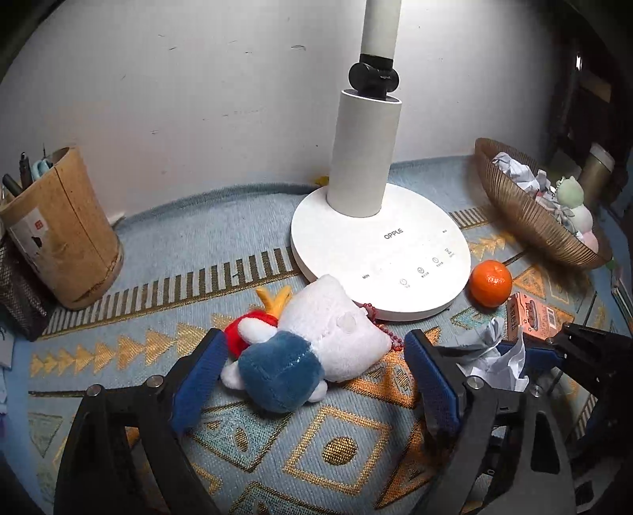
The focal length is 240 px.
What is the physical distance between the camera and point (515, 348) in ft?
0.33

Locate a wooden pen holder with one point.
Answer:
(67, 230)

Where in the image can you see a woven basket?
(525,214)

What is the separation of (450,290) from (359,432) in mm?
114

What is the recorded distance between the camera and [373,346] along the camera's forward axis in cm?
11.8

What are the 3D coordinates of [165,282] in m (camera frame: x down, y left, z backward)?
(0.013, 0.119, -0.169)

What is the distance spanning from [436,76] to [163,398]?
0.36 metres

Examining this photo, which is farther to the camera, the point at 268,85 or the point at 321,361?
the point at 268,85

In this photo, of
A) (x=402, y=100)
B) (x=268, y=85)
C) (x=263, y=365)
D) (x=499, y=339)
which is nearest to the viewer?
(x=263, y=365)

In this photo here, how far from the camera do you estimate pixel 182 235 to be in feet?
0.67

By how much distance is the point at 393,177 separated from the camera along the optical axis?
0.28 m

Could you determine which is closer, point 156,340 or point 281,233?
point 156,340

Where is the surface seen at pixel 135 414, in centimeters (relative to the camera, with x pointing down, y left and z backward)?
(4.8, 5.7, -5.2)

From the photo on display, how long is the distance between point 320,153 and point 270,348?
0.672 ft

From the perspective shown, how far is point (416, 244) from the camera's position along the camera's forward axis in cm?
18.4

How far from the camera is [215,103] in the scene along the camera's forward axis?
0.540 ft

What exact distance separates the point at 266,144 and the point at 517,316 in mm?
271

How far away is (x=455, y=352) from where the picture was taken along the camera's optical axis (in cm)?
13.2

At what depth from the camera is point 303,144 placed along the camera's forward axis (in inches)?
8.80
